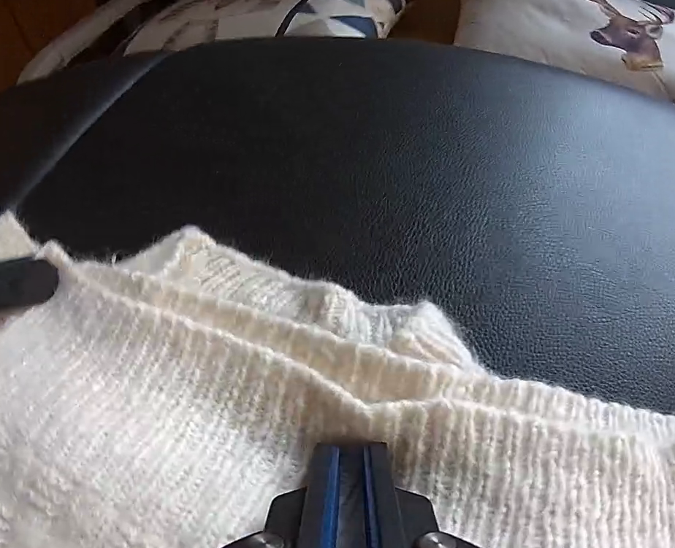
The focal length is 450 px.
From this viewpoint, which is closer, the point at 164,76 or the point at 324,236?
the point at 324,236

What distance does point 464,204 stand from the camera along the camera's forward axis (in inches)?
7.76

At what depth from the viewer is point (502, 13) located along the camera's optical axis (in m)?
0.534

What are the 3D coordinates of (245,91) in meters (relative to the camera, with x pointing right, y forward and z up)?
(-0.065, 0.296, 0.131)

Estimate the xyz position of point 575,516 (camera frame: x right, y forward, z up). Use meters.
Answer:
(0.061, 0.090, -0.060)

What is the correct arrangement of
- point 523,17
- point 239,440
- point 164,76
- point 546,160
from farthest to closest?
point 523,17, point 164,76, point 546,160, point 239,440

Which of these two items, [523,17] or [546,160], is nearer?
[546,160]

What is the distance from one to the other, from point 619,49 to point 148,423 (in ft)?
2.149

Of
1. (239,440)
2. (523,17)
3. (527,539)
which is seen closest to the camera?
(527,539)

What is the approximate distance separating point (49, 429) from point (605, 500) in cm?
17.0

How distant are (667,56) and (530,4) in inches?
8.13

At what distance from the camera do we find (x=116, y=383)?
13.2 centimetres

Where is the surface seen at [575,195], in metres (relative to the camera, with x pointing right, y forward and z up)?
(0.114, 0.193, 0.041)

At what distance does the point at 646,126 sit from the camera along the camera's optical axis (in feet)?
0.737

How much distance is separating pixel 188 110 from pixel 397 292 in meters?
0.220

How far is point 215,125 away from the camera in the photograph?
274 mm

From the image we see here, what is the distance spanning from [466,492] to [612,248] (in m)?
0.134

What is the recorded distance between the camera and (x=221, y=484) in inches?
4.23

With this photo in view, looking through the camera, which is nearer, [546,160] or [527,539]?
[527,539]

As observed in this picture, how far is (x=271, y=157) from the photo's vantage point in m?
0.240

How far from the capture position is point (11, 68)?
3.058ft

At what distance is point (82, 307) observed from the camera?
0.153 m

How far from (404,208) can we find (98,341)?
140mm
